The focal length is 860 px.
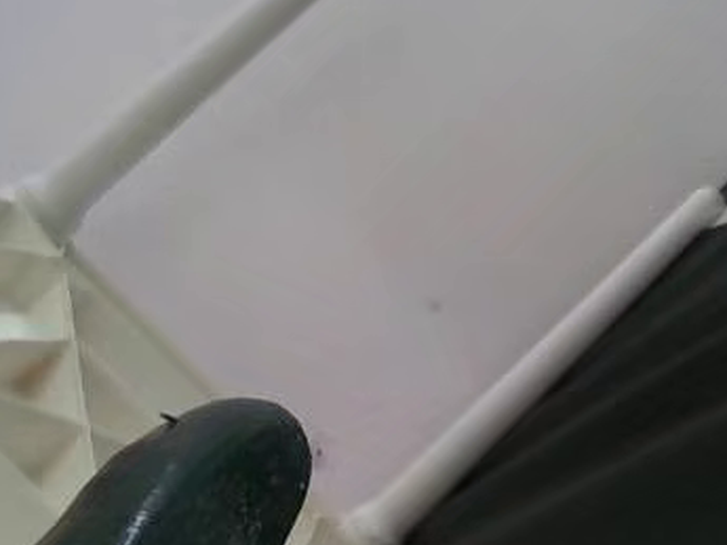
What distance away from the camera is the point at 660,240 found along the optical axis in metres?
0.691

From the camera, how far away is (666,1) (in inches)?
31.88

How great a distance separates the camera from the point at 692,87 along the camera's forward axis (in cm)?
80.6

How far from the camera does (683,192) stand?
797mm

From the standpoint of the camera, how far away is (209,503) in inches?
3.02

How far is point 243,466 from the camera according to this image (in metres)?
0.085

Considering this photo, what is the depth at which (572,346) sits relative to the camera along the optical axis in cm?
63.3

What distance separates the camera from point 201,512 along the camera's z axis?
7.5 centimetres

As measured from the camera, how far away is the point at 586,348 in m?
0.635
